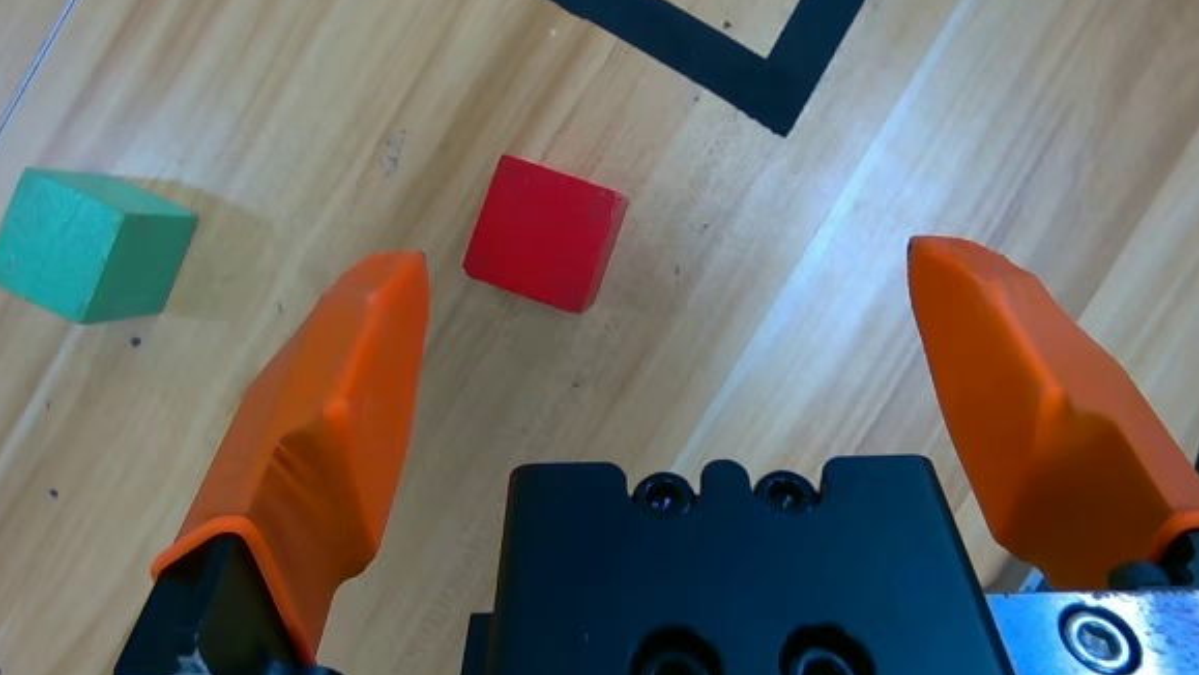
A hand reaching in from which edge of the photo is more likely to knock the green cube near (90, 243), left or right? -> Left
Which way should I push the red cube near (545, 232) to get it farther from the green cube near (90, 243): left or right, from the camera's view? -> Right
